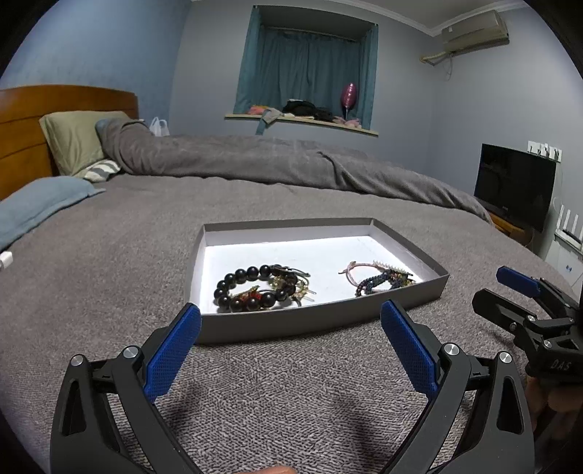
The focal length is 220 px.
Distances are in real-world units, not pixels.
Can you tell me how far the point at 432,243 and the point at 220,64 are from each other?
245.9cm

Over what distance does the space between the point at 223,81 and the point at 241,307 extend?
7.909 feet

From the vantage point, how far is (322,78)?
2.292 metres

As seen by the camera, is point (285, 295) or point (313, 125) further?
point (313, 125)

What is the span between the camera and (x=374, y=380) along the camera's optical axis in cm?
13.8

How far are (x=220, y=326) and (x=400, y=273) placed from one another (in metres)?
0.229

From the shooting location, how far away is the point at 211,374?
0.440ft

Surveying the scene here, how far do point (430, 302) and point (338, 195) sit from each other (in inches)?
19.44

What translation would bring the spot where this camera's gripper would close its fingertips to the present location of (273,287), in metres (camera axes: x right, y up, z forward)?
(-0.019, -0.015, 0.108)

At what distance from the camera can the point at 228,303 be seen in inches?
7.74

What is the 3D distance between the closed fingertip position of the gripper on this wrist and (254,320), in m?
0.050

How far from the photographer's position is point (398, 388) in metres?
0.129

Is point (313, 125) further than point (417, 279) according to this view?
Yes

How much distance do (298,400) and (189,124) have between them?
2501 mm

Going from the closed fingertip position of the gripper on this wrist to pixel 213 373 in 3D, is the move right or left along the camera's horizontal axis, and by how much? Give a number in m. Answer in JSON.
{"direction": "left", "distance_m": 0.057}

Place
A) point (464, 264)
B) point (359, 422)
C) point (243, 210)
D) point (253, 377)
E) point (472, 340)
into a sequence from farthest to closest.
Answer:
point (243, 210) → point (464, 264) → point (472, 340) → point (253, 377) → point (359, 422)

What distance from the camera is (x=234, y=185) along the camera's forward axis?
671mm

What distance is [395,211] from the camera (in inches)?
23.06

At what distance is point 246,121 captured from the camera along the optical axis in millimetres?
2012

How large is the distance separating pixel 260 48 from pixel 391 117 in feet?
5.623

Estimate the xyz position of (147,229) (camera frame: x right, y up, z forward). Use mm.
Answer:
(-260, 20, 344)

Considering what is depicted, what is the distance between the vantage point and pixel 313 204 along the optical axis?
56.5 centimetres

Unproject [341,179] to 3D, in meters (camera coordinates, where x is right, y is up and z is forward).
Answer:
(0.170, 0.209, 0.735)

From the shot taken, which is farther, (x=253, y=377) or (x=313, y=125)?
(x=313, y=125)

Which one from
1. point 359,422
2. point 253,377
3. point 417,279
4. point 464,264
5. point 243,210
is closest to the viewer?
point 359,422

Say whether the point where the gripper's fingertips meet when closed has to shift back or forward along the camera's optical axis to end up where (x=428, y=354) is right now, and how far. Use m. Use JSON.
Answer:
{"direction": "back", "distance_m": 0.068}

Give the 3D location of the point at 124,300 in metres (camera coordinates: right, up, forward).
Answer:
(-0.182, -0.064, 0.188)
